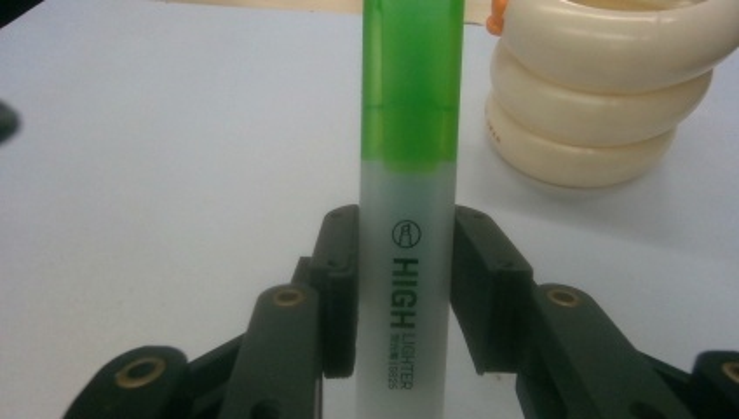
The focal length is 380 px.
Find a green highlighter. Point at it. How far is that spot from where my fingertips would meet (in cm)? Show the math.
Where the fingertips would meet: pixel (398, 238), depth ≈ 11.2 cm
Green highlighter: pixel (412, 48), depth ≈ 7.9 cm
Ahead = object depth - fingertip depth = 7.9 - 11.2 = -3.3 cm
Right of the fingertips ≈ 0.0 cm
Down from the fingertips ≈ -4.2 cm
Total distance = √(ahead² + right² + down²) = √((-3.3)² + 0.0² + (-4.2)²) = 5.3 cm
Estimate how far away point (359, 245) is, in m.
0.090
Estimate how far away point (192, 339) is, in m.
0.197
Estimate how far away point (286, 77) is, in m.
0.318
